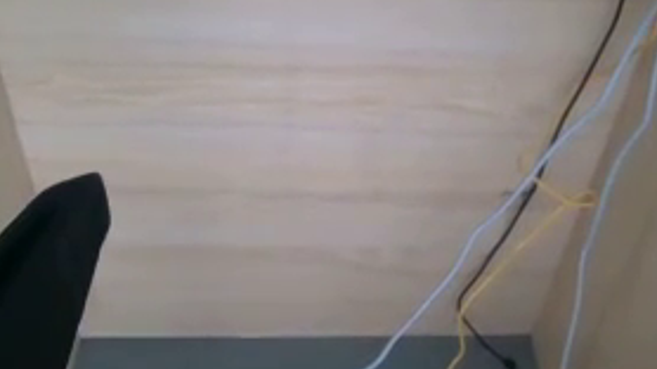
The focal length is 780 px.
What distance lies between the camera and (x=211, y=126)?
1.044m

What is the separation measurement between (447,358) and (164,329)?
0.471m

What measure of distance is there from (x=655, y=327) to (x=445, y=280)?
1.272 feet

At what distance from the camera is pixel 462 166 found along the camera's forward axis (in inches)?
43.44

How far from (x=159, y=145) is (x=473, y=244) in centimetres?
48.6

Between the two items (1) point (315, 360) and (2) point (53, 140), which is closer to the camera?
(2) point (53, 140)

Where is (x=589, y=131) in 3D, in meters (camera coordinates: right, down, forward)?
(0.347, -0.065, 1.056)

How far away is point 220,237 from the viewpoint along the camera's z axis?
1.180 metres

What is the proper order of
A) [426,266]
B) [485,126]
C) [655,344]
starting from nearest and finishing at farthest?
[655,344], [485,126], [426,266]

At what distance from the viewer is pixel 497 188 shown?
3.720 feet

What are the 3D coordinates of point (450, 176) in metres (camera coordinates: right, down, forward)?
(0.172, -0.005, 1.117)

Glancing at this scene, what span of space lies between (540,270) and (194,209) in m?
0.538

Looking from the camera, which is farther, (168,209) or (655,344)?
(168,209)

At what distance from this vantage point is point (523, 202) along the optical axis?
114.5 cm

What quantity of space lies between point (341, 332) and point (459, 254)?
0.258 meters

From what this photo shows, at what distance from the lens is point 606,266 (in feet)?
3.498

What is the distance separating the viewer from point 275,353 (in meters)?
1.316

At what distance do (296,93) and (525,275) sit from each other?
0.492 metres

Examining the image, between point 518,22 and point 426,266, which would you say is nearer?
point 518,22

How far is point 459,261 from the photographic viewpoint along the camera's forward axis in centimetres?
123.6

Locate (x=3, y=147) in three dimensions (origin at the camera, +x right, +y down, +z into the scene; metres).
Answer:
(-0.387, -0.039, 0.985)

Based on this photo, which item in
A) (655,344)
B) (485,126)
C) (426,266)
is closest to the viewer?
(655,344)

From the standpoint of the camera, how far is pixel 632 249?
0.995 meters
